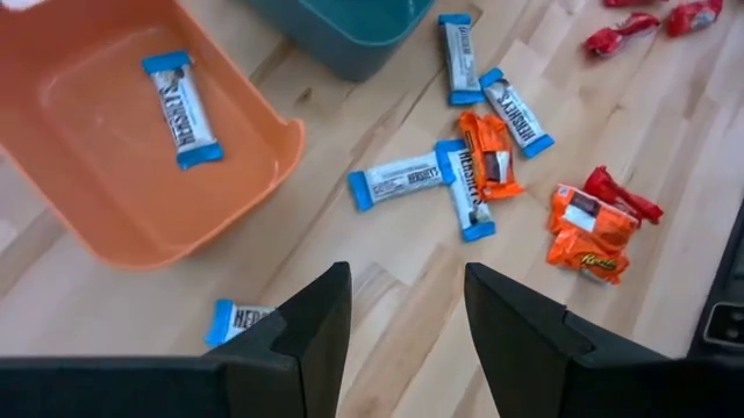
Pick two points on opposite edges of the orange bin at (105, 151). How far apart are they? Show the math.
Physical span: about 15.3 cm
Edge pixels: (43, 193), (204, 32)
Apparent span = sqrt((204 - 43)^2 + (193 - 32)^2) = 228 px
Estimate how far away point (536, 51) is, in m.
0.399
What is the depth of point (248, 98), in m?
0.283
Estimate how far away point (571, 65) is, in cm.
40.6
